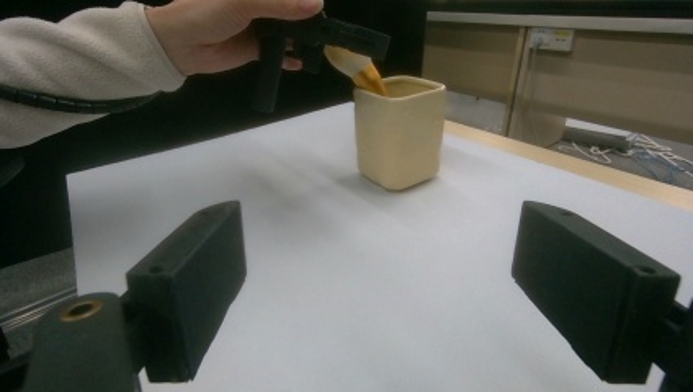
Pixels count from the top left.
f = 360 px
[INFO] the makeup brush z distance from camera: 373mm
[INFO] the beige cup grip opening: 94mm
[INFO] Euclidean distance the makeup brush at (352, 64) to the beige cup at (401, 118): 79mm
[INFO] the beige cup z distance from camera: 360mm
